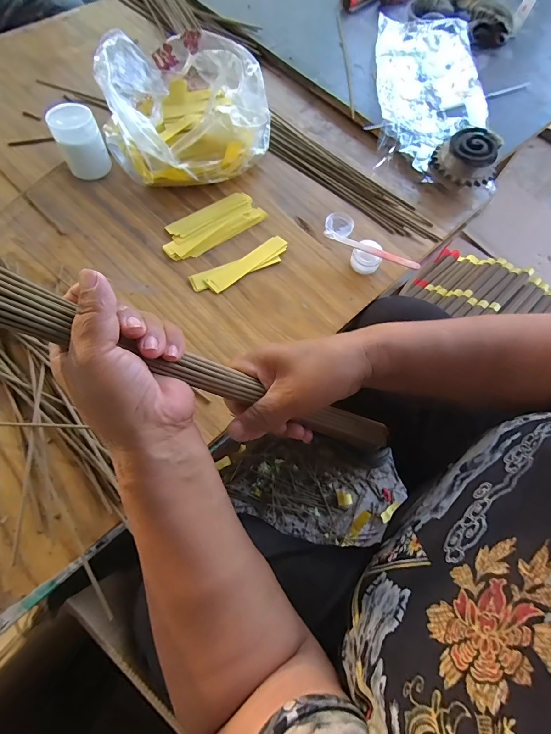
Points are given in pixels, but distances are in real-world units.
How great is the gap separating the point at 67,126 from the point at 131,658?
56.8 cm

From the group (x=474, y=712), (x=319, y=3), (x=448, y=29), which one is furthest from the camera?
(x=319, y=3)

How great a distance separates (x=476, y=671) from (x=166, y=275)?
1.395 ft

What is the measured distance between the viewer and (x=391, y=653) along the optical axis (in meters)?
0.18

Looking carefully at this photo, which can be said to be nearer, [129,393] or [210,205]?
[129,393]

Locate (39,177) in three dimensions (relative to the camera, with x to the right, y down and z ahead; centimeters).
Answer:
(-32.0, -25.7, 47.0)

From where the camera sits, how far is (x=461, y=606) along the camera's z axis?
167 mm

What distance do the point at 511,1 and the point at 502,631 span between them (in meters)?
1.12

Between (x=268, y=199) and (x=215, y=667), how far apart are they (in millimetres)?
491

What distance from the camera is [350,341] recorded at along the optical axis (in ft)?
0.83

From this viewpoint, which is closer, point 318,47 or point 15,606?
point 15,606

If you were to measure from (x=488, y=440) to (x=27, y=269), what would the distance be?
503 millimetres

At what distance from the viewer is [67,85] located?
543 millimetres

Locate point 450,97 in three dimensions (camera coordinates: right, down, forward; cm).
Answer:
(27.2, -41.8, 53.8)

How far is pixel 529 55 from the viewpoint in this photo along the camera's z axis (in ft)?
2.02

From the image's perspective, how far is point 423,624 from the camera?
0.17 m

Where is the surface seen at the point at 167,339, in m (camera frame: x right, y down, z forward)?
(-0.069, -0.018, 0.222)

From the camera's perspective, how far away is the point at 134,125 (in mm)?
426

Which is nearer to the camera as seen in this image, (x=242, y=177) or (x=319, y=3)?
(x=242, y=177)

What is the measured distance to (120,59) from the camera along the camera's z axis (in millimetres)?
456

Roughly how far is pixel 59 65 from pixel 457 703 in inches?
33.61

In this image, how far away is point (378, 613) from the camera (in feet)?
0.67

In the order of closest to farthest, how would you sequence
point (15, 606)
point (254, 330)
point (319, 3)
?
point (15, 606)
point (254, 330)
point (319, 3)
